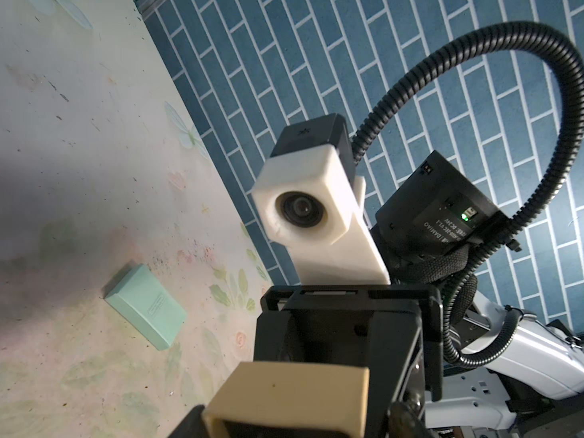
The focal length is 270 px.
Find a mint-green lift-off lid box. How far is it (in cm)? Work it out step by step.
Position in the image: (140, 297)
Edges: (122, 279), (177, 331)
Size in pixels = √((177 - 122)² + (331 - 279)²) = 76 px
True size ≈ 8.0 cm
Distance = focal length · true size / size in pixels = 270 · 8.0 / 76 = 28.4 cm
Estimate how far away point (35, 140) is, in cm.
25.8
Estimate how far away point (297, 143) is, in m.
0.10
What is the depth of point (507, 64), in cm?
48.2
